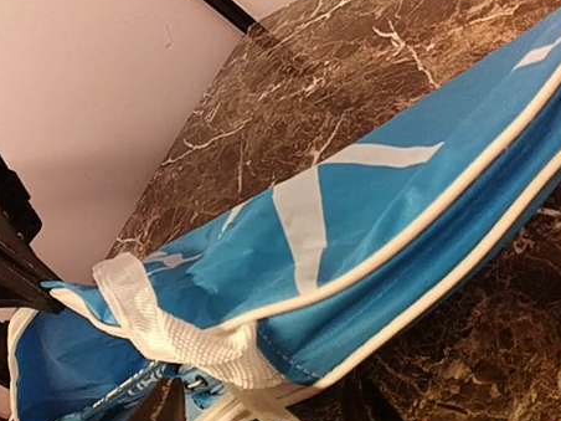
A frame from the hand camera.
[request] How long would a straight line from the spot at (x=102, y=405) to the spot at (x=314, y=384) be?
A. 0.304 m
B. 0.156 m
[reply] A
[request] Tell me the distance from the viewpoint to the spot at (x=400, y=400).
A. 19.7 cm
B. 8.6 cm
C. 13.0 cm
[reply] A
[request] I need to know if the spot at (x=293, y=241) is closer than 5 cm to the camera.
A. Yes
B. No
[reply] B
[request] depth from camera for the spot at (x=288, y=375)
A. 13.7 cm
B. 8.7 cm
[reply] B
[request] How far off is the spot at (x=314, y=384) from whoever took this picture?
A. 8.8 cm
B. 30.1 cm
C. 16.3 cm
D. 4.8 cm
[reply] A
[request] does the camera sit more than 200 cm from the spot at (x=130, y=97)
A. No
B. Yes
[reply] A
